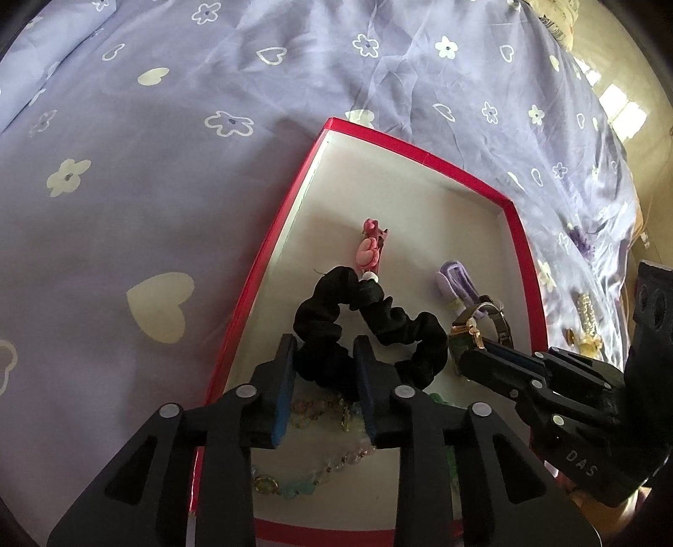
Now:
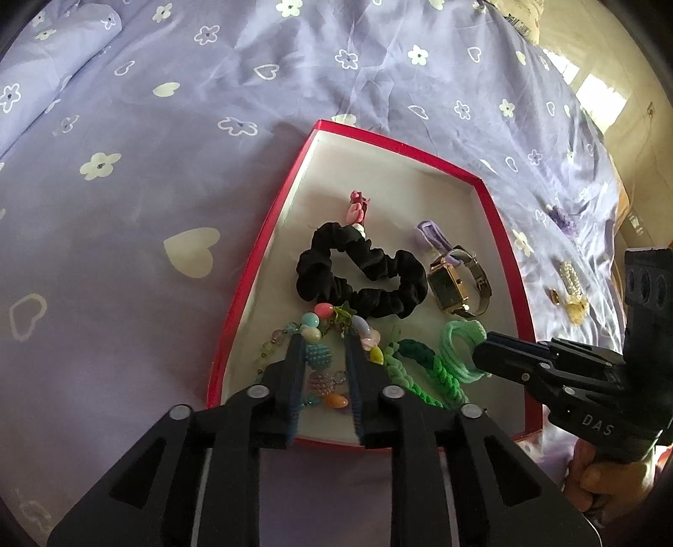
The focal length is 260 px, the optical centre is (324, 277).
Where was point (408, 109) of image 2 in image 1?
[433, 108]
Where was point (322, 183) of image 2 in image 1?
[328, 204]
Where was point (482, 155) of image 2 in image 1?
[510, 167]
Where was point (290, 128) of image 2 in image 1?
[293, 127]
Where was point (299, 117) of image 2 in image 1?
[305, 112]
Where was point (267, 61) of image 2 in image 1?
[273, 43]
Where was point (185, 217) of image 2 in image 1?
[152, 257]
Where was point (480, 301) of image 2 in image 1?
hidden
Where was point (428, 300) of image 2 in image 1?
[445, 368]
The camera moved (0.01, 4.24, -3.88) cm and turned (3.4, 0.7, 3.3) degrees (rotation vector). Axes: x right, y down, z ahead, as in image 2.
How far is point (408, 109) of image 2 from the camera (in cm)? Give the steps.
Same point in image 1: (433, 108)
Lens distortion: too large to triangulate
Depth by eye ≈ 32.8 cm
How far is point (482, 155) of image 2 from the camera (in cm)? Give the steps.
Same point in image 1: (510, 167)
Lens distortion: too large to triangulate
Depth by eye ≈ 35.3 cm
